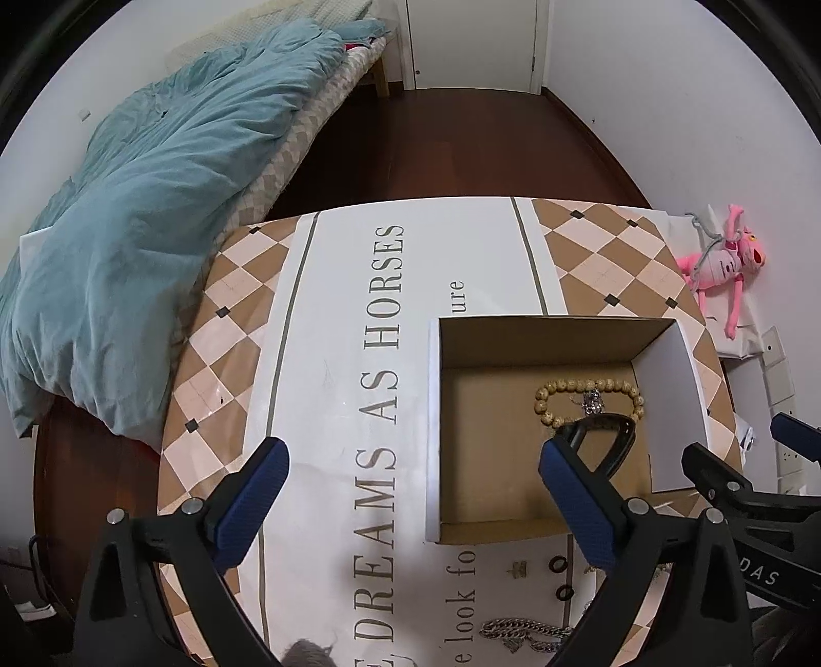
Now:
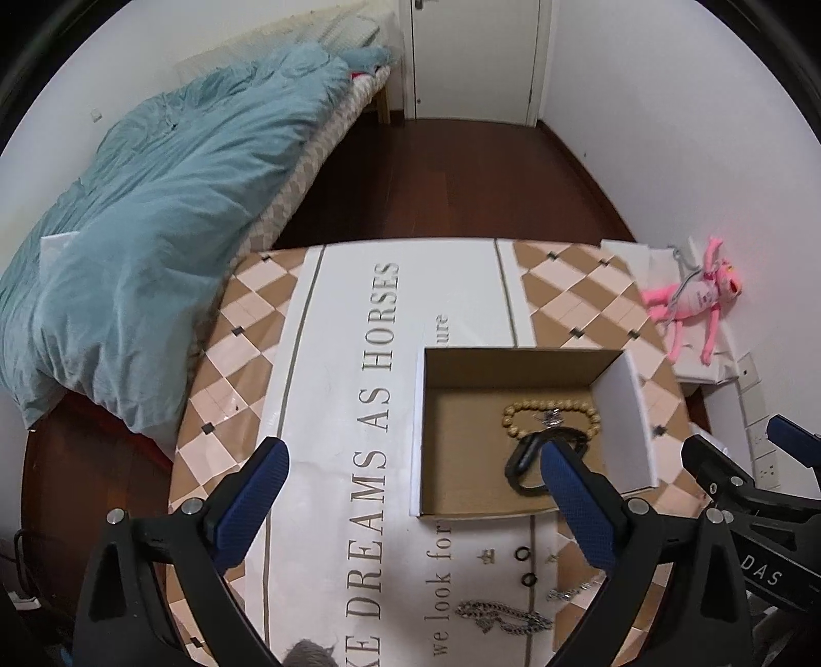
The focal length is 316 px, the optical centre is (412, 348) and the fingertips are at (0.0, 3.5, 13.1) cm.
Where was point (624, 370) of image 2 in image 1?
[676, 343]
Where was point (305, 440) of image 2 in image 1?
[301, 438]
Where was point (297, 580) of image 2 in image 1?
[298, 600]
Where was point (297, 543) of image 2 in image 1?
[296, 558]
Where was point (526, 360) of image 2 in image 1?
[559, 331]
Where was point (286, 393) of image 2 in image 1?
[276, 380]
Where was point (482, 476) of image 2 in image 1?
[512, 475]
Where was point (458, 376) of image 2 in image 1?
[480, 352]
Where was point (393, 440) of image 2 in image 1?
[403, 434]
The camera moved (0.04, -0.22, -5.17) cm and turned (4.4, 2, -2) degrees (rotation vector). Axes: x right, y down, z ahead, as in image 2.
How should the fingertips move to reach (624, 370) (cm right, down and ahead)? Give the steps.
Match in image 1: (676, 343)
Lens distortion: too large to triangulate
Depth ≈ 22.2 cm
Right of the camera ≈ 17.8 cm
Down from the camera ≈ 1.8 cm
From the fingertips = (right, down, depth) − fingertips = (17.8, 1.8, 22.2) − (0.0, 3.5, 13.1) = (17.8, -1.7, 9.1) cm
If I closed now, would that point be between the fingertips? no
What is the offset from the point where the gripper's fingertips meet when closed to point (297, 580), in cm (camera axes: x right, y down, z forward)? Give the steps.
Match in image 1: (298, 600)
Lens distortion: too large to triangulate
Depth ≈ 19.9 cm
Right of the camera ≈ -9.7 cm
Down from the camera ≈ 19.5 cm
From the fingertips = (right, down, depth) − fingertips = (-9.7, 19.5, 19.9) − (0.0, 3.5, 13.1) = (-9.7, 16.0, 6.8) cm
If I closed now, would that point be between the fingertips? no
